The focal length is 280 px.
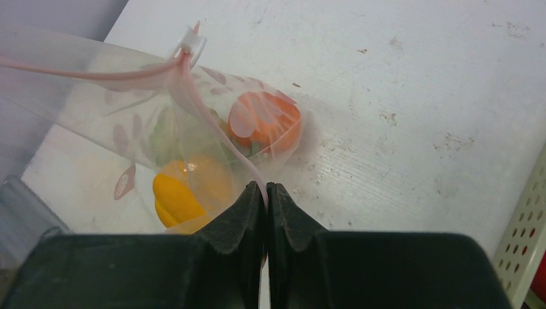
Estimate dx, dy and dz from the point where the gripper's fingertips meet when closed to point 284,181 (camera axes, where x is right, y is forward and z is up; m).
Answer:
(0.019, 0.191, -0.015)

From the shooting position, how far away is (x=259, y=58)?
39.5 cm

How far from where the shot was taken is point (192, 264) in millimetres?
35

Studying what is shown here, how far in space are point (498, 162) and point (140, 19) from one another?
22.36 inches

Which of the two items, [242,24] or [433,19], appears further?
[242,24]

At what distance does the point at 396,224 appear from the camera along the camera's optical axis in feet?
0.953

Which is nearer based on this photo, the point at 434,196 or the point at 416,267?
the point at 416,267

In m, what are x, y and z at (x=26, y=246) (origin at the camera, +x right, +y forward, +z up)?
(-0.396, 0.447, -0.149)

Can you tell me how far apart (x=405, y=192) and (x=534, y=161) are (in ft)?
0.390

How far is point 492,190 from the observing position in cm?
27.1

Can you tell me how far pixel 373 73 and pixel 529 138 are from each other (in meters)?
0.168

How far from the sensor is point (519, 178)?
10.47 inches

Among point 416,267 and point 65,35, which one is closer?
point 416,267

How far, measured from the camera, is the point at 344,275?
0.032m

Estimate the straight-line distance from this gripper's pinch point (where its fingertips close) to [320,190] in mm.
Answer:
186

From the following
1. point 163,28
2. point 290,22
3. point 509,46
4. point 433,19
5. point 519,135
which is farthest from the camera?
point 163,28

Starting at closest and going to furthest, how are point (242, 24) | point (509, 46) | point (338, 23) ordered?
point (509, 46)
point (338, 23)
point (242, 24)

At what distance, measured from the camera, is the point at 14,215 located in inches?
18.66

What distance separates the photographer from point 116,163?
433 mm

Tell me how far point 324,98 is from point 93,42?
1.473 ft

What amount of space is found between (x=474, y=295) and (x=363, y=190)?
0.292m

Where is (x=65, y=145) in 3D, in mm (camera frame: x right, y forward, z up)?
(-360, 483, 16)

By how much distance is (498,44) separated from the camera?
0.300m

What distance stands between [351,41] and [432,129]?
5.86 inches

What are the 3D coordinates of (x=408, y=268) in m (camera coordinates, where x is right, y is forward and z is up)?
(0.015, 0.031, -0.013)

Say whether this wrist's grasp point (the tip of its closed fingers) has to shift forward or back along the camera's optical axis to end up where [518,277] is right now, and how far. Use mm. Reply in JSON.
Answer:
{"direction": "forward", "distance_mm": 44}

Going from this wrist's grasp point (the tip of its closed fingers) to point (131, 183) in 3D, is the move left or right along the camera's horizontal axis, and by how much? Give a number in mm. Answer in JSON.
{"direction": "left", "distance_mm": 206}
